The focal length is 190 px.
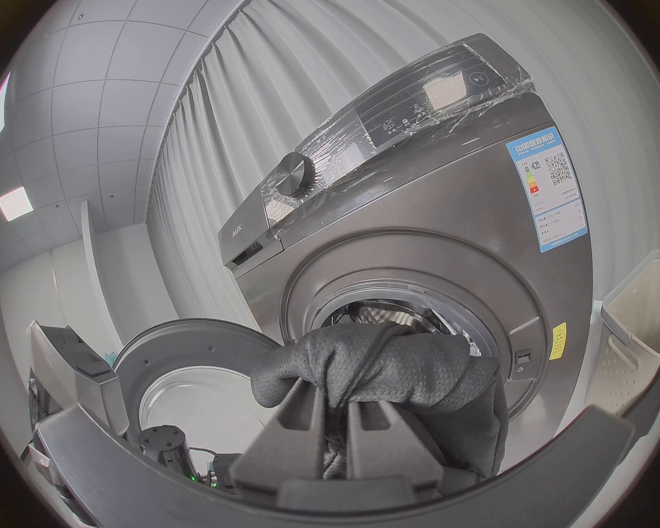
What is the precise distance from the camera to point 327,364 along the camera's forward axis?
6.1 centimetres

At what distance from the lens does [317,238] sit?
0.814ft

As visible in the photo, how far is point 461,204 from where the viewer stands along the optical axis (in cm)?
15.1

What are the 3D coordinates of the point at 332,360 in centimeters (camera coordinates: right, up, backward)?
(0.1, -3.4, -6.1)

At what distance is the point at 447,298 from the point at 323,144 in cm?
23.4

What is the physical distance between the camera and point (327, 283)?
0.282 metres

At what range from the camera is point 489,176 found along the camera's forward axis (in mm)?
128

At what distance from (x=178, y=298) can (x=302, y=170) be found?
345.6 cm

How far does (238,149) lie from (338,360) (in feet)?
4.293

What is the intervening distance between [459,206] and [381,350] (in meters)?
0.163

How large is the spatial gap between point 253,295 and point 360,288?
25.6cm

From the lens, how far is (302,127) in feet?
2.487

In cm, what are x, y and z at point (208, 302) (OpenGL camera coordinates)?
(-128.4, -41.2, -174.3)

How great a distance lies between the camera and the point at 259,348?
320 mm

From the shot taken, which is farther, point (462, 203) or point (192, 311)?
point (192, 311)

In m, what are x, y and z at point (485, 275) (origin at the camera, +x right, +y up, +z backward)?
(0.165, -0.013, -0.162)

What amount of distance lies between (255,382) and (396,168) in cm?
20.7

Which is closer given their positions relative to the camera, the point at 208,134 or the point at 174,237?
the point at 208,134

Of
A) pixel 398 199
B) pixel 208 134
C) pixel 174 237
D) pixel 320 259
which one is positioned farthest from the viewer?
pixel 174 237

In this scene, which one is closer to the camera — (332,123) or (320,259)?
(332,123)

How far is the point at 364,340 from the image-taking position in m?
0.064

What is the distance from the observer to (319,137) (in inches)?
8.11

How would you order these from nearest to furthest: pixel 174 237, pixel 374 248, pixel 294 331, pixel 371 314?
pixel 374 248
pixel 294 331
pixel 371 314
pixel 174 237
